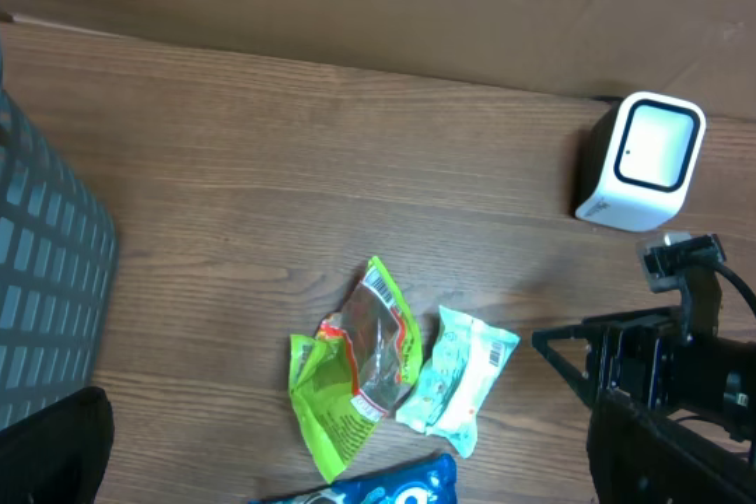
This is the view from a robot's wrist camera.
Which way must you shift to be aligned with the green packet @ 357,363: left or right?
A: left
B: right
B
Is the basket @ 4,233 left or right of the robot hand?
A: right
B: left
B
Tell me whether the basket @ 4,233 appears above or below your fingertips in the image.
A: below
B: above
B
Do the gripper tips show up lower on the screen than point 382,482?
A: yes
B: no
B
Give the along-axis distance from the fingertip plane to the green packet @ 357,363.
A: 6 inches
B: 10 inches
B
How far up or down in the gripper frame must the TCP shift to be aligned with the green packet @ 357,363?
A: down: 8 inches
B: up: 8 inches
A
